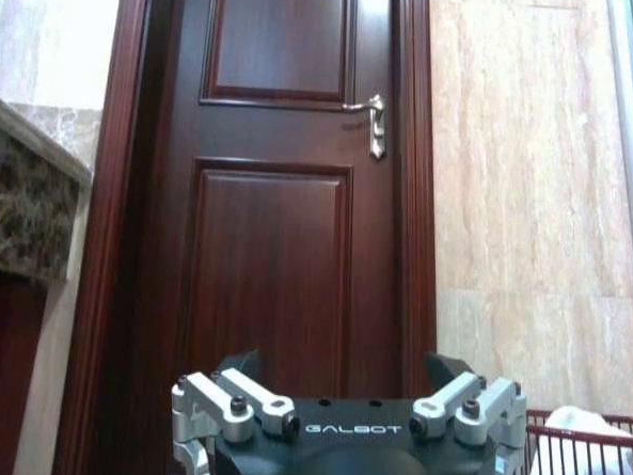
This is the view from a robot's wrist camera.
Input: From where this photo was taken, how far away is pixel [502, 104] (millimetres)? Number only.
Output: 889
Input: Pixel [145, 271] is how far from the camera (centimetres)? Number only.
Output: 89.9
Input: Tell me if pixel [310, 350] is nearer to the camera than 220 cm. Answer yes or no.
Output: yes
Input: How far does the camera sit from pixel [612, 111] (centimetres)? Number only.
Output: 88.0
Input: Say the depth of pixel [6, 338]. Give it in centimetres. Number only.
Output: 67.8
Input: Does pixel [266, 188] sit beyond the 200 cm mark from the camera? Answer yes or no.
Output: no
